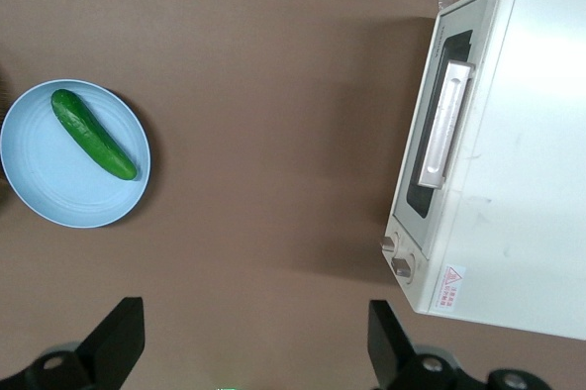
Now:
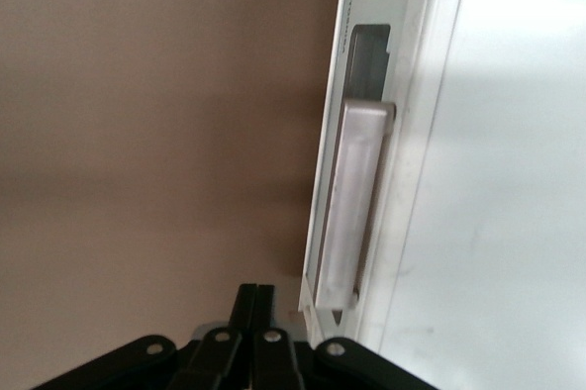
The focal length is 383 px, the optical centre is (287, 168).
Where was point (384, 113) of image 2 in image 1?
[469, 67]
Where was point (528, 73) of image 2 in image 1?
[547, 49]
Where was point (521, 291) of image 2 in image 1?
[546, 183]
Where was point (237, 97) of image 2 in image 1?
[358, 86]
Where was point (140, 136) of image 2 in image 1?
[292, 105]
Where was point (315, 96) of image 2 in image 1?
[410, 91]
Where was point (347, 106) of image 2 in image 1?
[450, 63]
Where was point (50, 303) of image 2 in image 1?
[208, 218]
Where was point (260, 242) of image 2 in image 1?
[359, 193]
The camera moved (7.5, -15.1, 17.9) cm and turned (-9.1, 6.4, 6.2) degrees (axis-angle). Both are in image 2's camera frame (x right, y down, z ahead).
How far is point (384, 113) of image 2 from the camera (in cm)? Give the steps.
Same point in image 1: (469, 67)
Lens distortion: small
Corrected for the turn = (469, 67) rotated by (9.1, -6.4, -6.2) degrees = (413, -13)
Parallax in y = -13 − 113 = -126 px
Pixels from centre = -13 − 168 = -181 px
Depth = (focal length × move down − pixels from centre × move ahead) ÷ parallax = (383 × (-15.1) − (-181) × 17.9) ÷ (-126) = (-5783.3 − (-3239.9)) ÷ (-126) = -2543.4 ÷ (-126) = 20.2 cm
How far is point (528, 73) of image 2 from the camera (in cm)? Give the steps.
Same point in image 1: (547, 49)
Lens distortion: small
Corrected for the turn = (547, 49) rotated by (9.1, -6.4, -6.2) degrees = (486, -37)
Parallax in y = -37 − 73 = -110 px
Pixels from centre = -37 − 168 = -205 px
Depth = (focal length × move down − pixels from centre × move ahead) ÷ parallax = (383 × (-15.1) − (-205) × 17.9) ÷ (-110) = (-5783.3 − (-3669.5)) ÷ (-110) = -2113.8 ÷ (-110) = 19.2 cm
